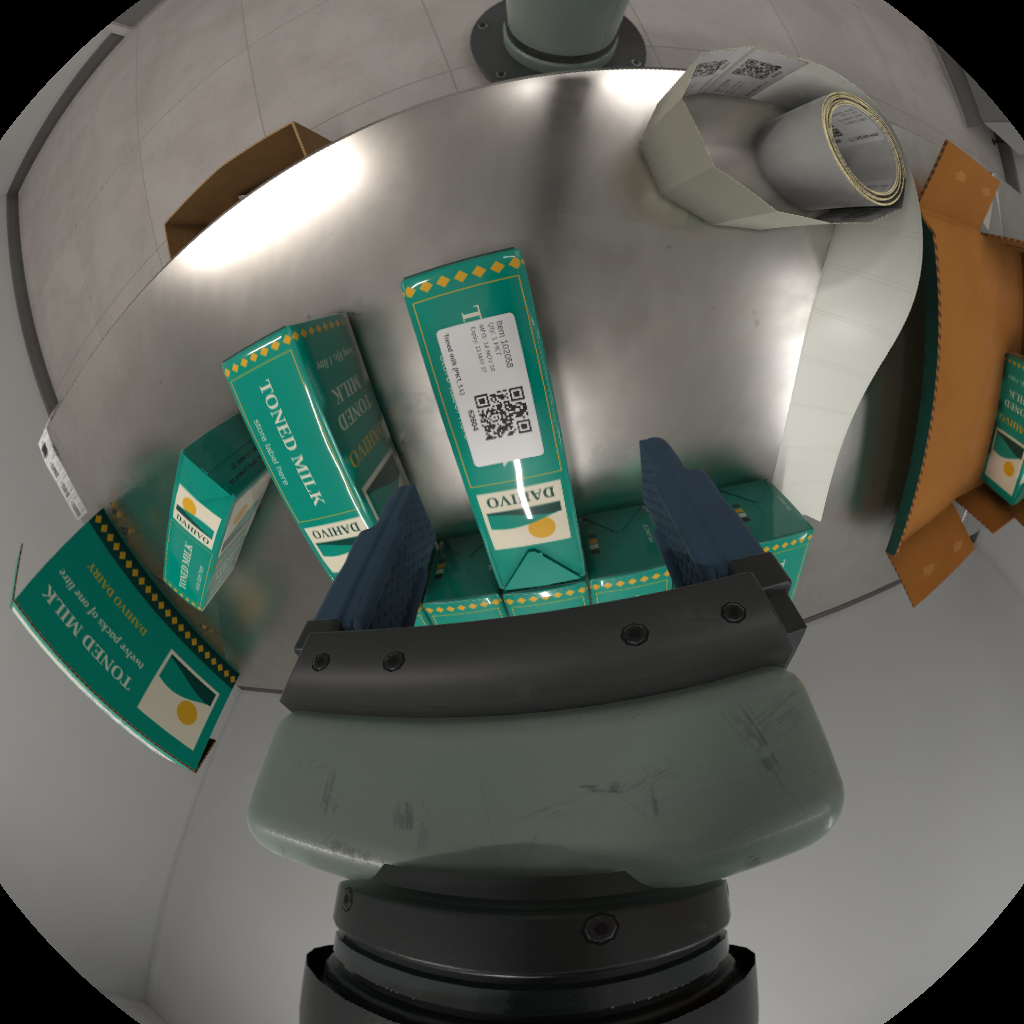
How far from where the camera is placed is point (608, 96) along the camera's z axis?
0.446 feet

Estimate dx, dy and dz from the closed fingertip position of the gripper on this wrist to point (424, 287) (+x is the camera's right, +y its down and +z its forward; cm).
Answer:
(-4.9, -9.7, 0.2)

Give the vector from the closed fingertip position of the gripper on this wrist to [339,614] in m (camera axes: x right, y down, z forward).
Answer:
(-0.054, 0.036, -0.060)

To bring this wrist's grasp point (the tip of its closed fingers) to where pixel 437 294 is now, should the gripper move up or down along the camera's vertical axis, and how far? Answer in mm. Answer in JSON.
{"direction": "up", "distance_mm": 93}

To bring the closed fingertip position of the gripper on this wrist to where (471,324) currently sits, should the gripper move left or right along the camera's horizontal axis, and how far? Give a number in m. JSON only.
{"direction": "left", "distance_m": 0.027}

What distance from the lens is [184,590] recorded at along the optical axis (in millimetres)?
288

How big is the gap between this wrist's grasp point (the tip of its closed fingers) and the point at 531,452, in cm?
5.3

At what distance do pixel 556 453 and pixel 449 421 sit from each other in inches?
2.33

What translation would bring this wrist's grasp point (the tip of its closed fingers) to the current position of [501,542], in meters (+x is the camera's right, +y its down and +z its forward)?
(-0.014, 0.027, 0.084)

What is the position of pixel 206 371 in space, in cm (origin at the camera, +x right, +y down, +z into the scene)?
(-27.0, -12.4, 24.5)

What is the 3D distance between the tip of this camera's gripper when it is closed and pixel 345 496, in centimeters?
12.9

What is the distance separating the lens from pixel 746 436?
0.27 metres

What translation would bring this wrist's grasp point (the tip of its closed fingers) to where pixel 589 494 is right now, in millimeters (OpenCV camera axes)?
(56, -6, 153)

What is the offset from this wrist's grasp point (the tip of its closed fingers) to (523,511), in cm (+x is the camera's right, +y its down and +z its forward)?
(-0.1, 0.8, 6.9)

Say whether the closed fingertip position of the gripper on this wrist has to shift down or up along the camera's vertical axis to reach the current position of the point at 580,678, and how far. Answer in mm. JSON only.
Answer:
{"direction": "down", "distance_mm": 34}

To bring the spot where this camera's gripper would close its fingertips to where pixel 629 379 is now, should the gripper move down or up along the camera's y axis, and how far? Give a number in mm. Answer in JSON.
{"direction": "up", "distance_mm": 86}

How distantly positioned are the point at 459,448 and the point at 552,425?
51mm

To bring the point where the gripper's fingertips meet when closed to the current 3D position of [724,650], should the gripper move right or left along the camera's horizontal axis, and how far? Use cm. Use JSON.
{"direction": "right", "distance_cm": 2.6}

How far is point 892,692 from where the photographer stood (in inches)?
39.57

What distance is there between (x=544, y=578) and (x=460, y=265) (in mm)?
193
